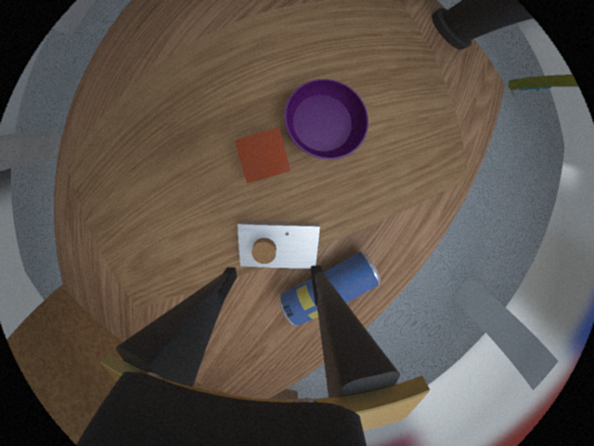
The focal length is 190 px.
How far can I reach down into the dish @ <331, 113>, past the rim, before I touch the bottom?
3 cm
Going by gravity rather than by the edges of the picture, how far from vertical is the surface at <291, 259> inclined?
90 deg
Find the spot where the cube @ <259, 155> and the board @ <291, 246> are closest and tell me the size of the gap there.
5 cm
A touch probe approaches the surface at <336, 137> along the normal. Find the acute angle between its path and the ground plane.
90 deg
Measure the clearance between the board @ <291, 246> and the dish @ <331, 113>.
8 cm
